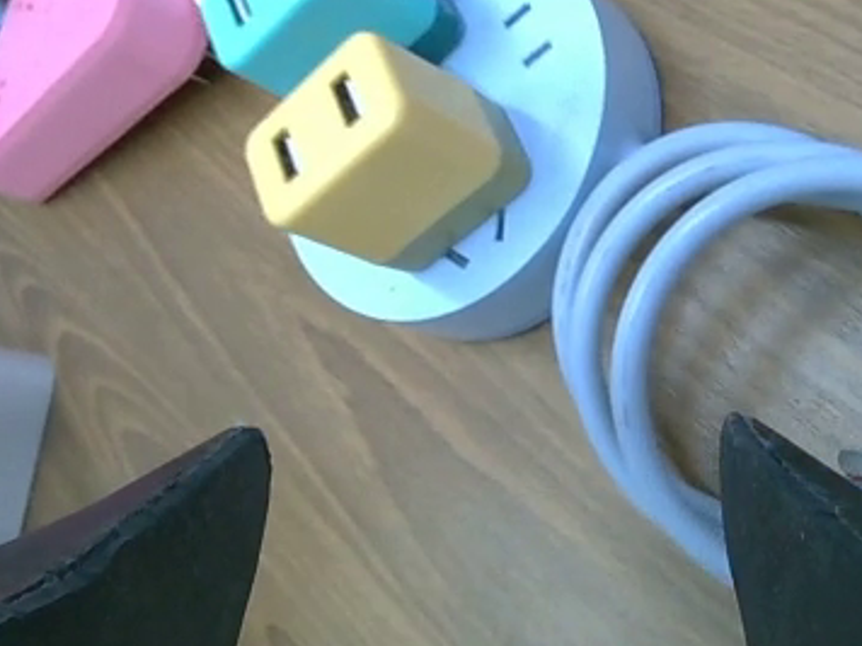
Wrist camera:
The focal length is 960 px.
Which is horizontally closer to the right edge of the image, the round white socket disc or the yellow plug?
The round white socket disc.
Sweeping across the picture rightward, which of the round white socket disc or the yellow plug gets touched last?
The round white socket disc.
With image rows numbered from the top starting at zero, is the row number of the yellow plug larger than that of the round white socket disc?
Yes.
